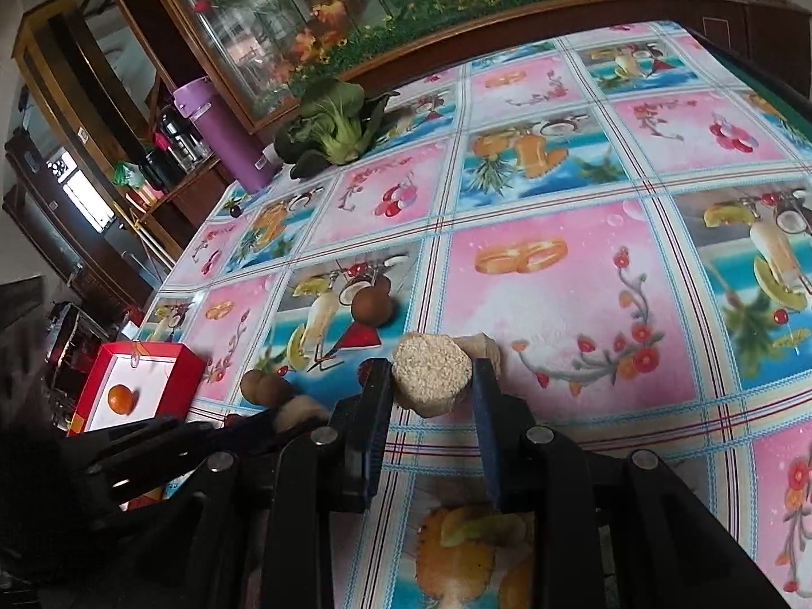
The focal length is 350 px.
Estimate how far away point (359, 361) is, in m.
0.20
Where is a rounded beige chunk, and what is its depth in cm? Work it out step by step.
Pixel: (430, 371)
Endpoints: (432, 334), (432, 416)
Size in the image = 416 - 334 = 82 px
Actual size ≈ 2.9 cm
Distance from the camera = focal length × actual size / size in the image = 350 × 2.9 / 82 = 12.4 cm
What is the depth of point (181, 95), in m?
0.38
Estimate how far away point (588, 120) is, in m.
0.27
